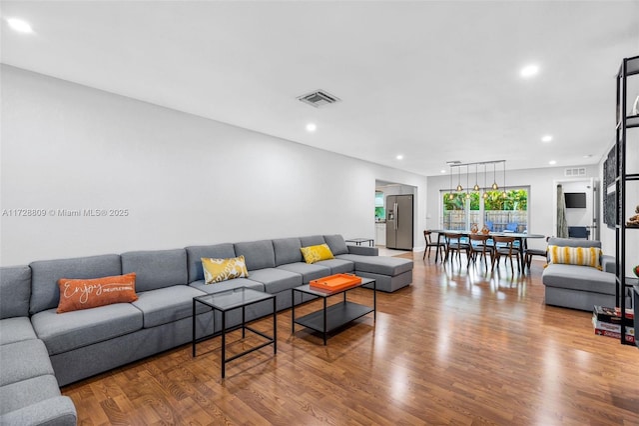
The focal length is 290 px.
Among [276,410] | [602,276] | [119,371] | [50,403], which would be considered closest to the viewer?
[50,403]

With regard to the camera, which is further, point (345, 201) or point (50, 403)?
point (345, 201)

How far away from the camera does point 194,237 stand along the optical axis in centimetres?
391

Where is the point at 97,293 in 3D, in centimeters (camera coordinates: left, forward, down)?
(201, 265, 73)

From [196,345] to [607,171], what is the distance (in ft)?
24.0

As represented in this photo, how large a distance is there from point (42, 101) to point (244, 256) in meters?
2.67

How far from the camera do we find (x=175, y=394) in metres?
2.18

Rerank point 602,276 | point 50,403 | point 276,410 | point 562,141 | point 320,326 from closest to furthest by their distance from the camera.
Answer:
point 50,403, point 276,410, point 320,326, point 602,276, point 562,141

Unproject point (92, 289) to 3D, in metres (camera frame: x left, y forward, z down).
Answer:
(2.05, 2.65, 0.69)

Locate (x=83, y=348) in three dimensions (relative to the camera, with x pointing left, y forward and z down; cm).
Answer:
(185, 229, 106)

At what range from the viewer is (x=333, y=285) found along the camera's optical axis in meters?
3.30

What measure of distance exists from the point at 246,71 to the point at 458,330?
11.5ft

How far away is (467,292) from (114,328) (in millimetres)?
4786

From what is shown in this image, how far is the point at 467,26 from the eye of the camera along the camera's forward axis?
2016 millimetres

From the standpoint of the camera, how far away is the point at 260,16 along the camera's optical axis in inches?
76.7

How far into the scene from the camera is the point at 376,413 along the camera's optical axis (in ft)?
6.46

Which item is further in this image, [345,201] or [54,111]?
[345,201]

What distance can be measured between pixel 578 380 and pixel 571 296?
7.11 feet

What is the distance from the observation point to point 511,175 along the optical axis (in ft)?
28.6

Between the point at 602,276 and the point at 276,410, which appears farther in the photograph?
the point at 602,276

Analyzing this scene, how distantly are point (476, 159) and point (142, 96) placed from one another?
22.0ft

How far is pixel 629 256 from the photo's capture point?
10.9ft

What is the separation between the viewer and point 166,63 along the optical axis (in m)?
2.58
